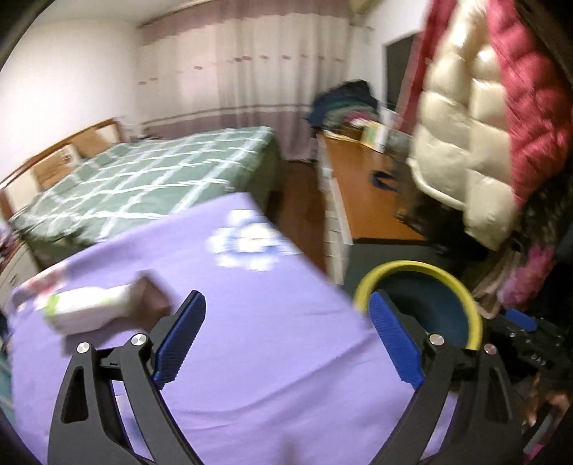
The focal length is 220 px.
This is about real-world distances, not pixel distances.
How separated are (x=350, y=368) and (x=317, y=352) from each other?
0.123 feet

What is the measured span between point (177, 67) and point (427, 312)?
3.462 meters

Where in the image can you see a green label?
(86, 308)

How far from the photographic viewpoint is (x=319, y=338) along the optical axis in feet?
0.685

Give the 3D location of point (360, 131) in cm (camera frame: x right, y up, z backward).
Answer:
(60.1, 83.2, -153.8)

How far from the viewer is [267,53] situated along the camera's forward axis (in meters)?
2.006

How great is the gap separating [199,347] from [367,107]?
222.6cm

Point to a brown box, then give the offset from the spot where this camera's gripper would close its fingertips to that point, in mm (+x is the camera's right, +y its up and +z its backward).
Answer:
[154, 300], offset (-140, -36, -71)

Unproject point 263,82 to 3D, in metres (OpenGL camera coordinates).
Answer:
(-0.262, 1.904, -2.246)

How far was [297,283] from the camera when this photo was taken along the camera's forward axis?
10.62 inches

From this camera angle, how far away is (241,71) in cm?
216.6

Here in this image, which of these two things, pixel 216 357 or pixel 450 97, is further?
pixel 450 97

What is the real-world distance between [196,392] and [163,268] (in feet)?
0.626

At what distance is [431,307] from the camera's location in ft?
1.172

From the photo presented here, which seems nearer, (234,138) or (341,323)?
(341,323)

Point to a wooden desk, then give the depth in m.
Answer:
(362, 186), 0.895 m

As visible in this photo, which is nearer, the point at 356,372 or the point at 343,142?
the point at 356,372

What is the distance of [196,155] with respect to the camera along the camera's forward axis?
1.312 m

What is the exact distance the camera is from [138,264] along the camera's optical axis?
29.5 centimetres

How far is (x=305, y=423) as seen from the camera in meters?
0.140

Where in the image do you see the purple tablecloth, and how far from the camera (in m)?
[272, 358], 0.195 m

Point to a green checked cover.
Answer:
[143, 175]
